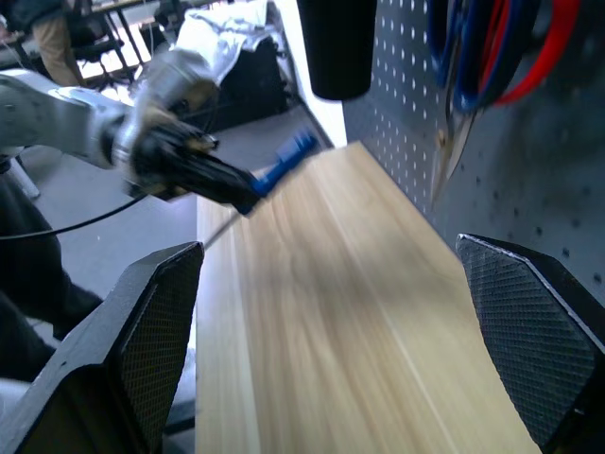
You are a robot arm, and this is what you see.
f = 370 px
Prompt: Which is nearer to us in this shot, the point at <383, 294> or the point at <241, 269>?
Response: the point at <383, 294>

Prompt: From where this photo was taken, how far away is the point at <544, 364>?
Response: about 6.8 centimetres

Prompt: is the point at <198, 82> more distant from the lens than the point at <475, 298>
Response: yes

